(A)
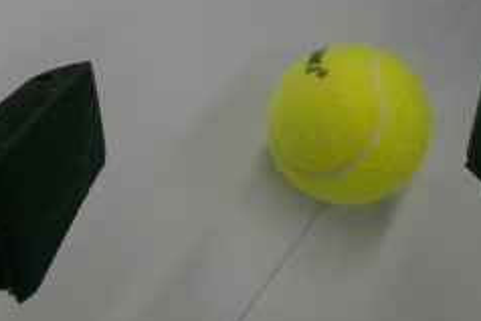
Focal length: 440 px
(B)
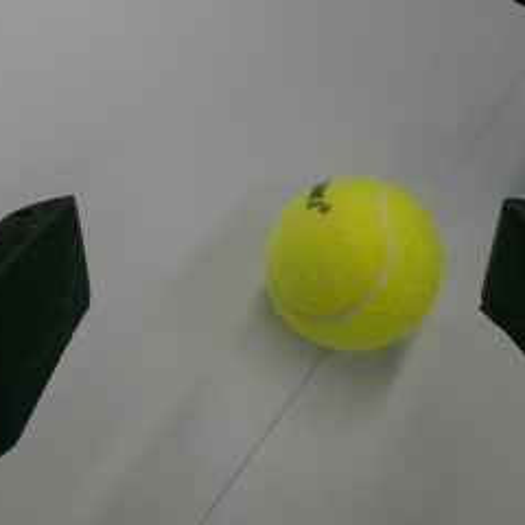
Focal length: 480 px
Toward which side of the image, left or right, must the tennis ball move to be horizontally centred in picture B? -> left
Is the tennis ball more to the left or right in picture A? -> right
